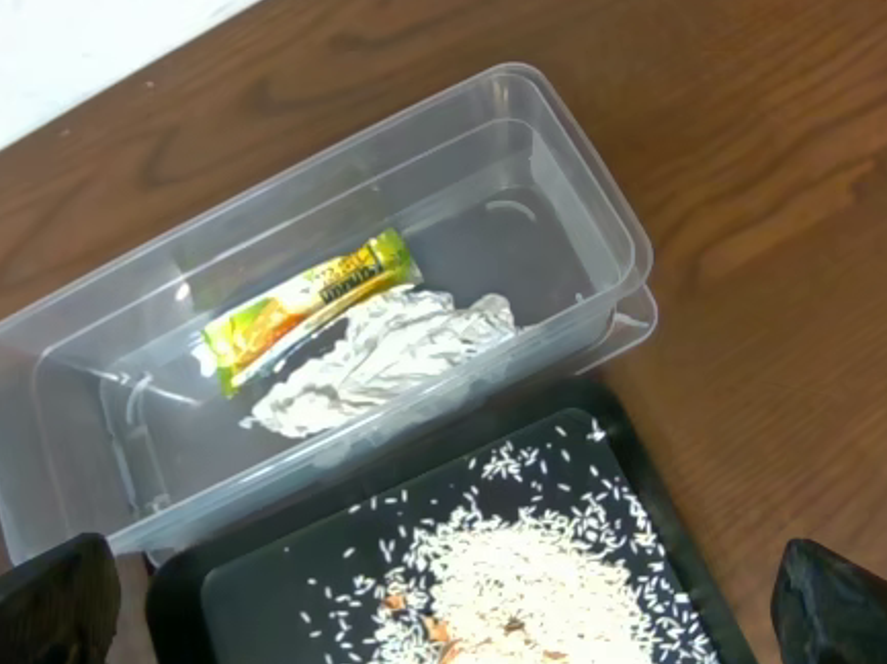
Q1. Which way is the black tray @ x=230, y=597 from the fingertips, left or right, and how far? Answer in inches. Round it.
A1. left by 5 inches

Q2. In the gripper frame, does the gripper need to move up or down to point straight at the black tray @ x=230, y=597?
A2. down

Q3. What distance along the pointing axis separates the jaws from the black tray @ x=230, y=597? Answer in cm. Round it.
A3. 21 centimeters

